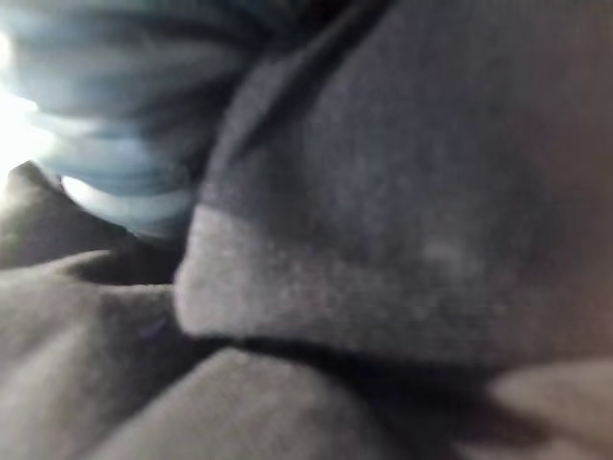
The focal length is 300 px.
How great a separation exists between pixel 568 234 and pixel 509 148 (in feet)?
0.066

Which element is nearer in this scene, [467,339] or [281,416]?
[281,416]

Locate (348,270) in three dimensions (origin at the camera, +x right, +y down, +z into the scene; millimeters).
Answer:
(13, 6, 71)

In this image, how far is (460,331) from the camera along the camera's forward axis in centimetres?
6.4

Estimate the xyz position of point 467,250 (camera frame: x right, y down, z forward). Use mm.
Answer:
(37, 1, 64)

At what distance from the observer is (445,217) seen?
0.065 meters

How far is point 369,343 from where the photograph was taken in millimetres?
69

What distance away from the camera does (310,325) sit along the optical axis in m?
0.061

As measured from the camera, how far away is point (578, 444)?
3.07 inches

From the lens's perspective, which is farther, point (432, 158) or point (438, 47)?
point (432, 158)

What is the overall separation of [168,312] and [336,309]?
0.119 feet

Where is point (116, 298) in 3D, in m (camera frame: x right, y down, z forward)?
(-0.035, 0.011, 0.060)

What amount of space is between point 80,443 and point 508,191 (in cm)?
8.7

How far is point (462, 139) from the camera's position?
64mm

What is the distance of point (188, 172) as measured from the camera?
0.225 feet

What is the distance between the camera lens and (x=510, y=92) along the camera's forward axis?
2.41 inches

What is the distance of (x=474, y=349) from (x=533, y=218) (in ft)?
0.095

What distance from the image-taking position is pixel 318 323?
6.6 cm

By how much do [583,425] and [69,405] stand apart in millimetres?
103

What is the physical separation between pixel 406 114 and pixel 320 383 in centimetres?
5.3

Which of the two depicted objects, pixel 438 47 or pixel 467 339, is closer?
pixel 438 47
